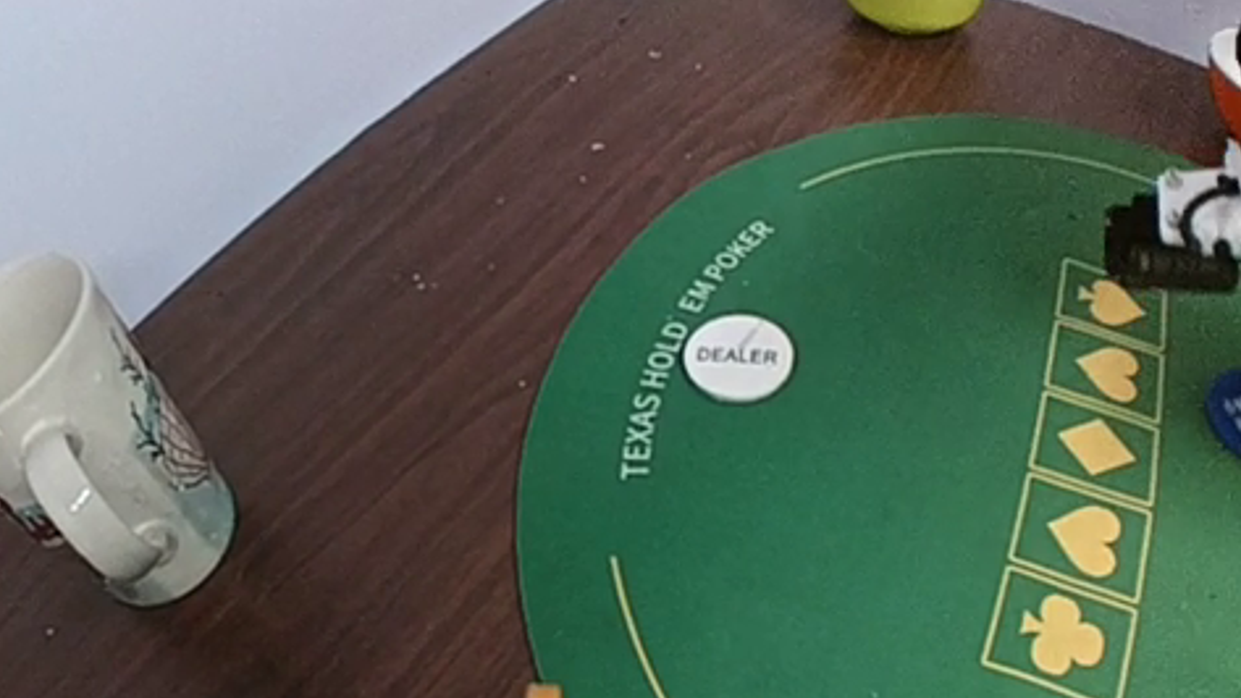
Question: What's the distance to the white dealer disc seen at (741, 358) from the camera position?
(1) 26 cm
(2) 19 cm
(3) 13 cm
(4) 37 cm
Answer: 4

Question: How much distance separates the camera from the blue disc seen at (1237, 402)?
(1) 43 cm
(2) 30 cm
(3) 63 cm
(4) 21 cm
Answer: 2

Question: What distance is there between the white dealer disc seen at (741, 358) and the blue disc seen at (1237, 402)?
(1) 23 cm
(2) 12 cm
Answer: 1

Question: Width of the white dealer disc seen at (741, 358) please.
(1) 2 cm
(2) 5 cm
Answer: 2

